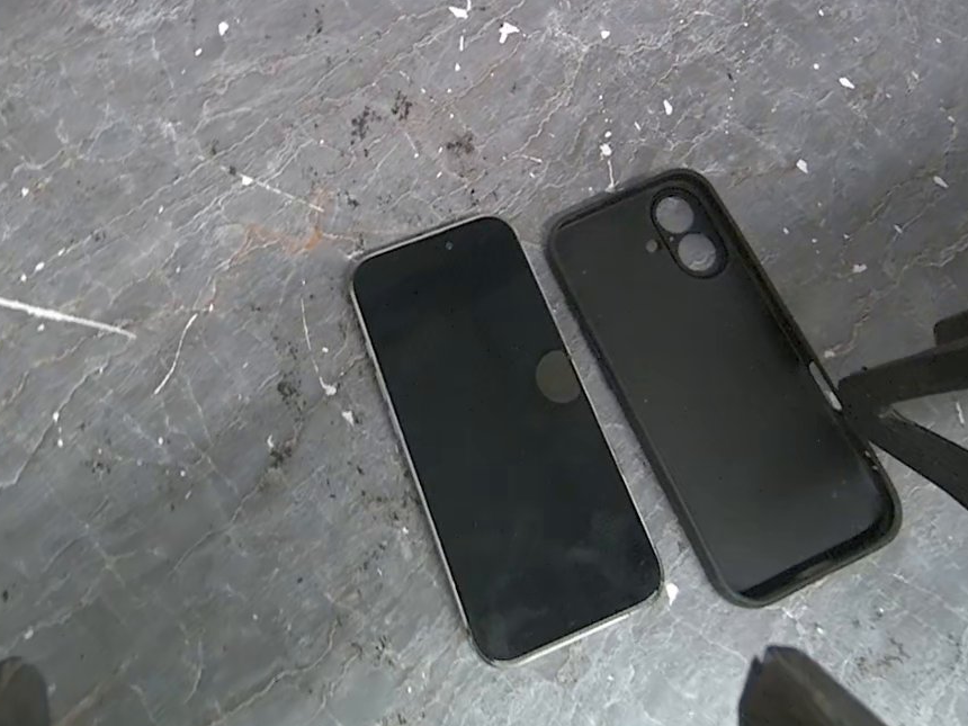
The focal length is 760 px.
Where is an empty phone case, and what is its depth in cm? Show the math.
Location: (716, 384)
Opposite edges: (630, 428), (804, 338)
Size in pixels = √((804 - 630)² + (428 - 338)²) = 196 px
Actual size ≈ 8.0 cm
Distance = focal length · actual size / size in pixels = 760 · 8.0 / 196 = 31.0 cm
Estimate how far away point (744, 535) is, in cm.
27.1
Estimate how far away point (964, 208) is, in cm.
32.3
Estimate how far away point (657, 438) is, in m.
0.284
